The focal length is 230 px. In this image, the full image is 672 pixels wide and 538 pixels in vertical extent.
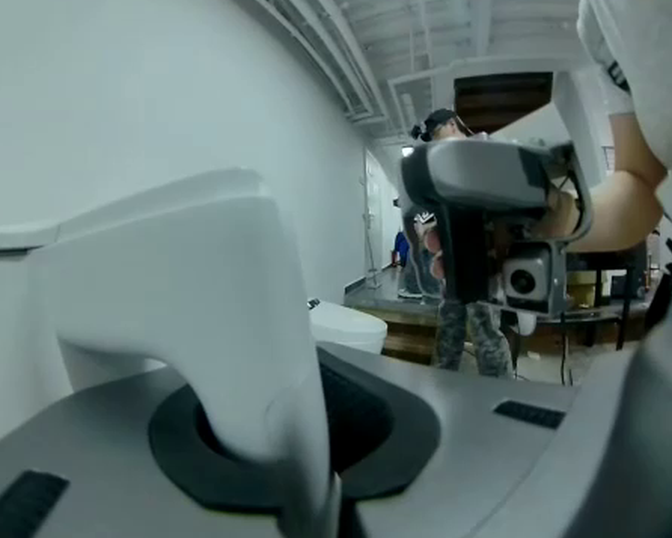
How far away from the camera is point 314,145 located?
166.8 centimetres

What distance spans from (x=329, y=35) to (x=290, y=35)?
35.6cm

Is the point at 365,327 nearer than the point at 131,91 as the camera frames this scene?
No

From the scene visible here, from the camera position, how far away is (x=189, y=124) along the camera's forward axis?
686 millimetres

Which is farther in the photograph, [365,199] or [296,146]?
[365,199]

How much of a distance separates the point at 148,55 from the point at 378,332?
59.42 inches

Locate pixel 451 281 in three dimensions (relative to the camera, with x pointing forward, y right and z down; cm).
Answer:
(15.0, 7.7, 0.9)

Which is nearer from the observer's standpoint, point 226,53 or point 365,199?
point 226,53

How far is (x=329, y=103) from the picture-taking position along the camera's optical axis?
1.900m

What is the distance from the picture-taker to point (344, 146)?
227.7 cm

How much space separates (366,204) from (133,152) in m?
2.846

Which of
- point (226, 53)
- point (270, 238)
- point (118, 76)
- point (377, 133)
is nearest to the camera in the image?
point (270, 238)

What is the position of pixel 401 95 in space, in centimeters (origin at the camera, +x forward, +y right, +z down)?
(207.9, 79.6, -184.3)

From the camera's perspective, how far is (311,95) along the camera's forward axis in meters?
1.583

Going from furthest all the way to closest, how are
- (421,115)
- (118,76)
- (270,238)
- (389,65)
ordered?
(421,115) → (389,65) → (118,76) → (270,238)

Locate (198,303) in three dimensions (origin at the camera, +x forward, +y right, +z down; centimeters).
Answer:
(5.1, -3.5, 1.0)

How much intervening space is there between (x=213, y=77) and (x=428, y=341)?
200.6 cm

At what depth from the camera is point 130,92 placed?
43.8 centimetres

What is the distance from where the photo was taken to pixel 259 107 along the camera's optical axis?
1.054 metres

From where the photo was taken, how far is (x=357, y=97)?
209.6 centimetres

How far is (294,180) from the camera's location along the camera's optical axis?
4.716 feet

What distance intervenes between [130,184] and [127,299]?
82.7 centimetres

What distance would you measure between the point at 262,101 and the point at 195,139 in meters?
0.593
